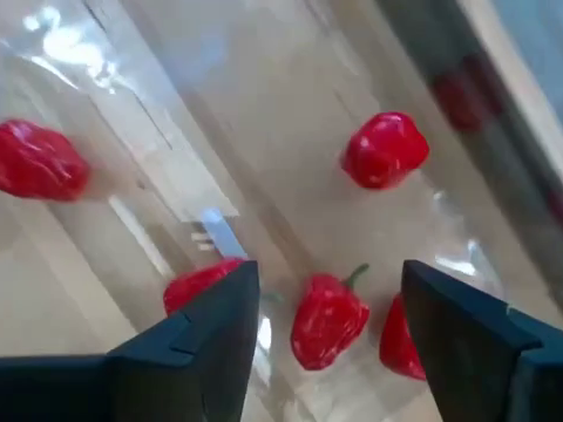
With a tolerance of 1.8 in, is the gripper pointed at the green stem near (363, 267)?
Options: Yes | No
Yes
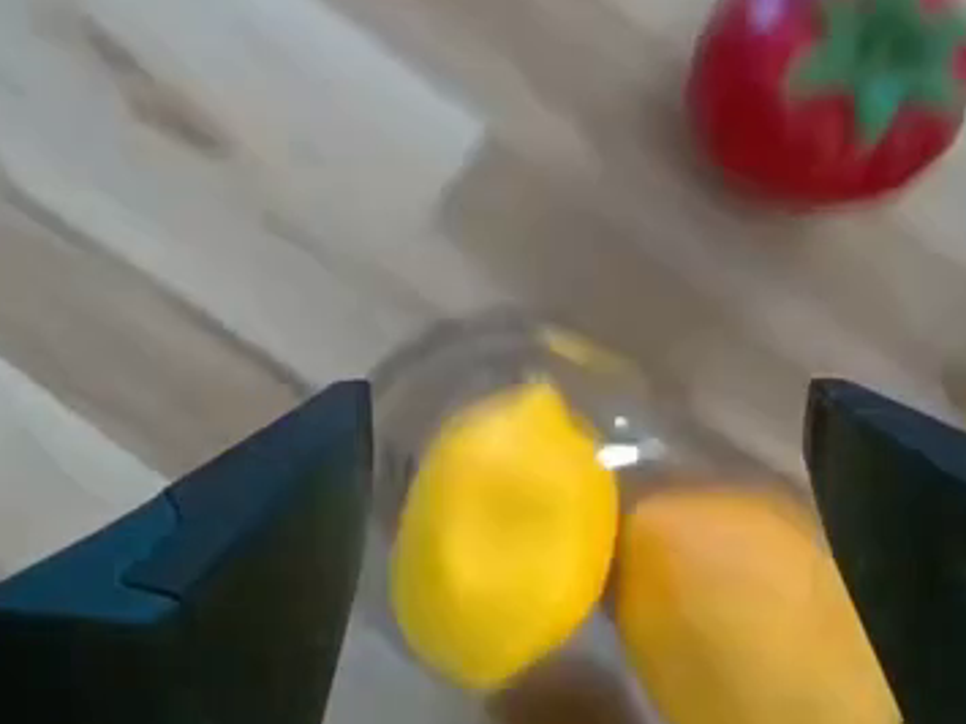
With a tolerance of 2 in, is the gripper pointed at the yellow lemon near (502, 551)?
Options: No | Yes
No
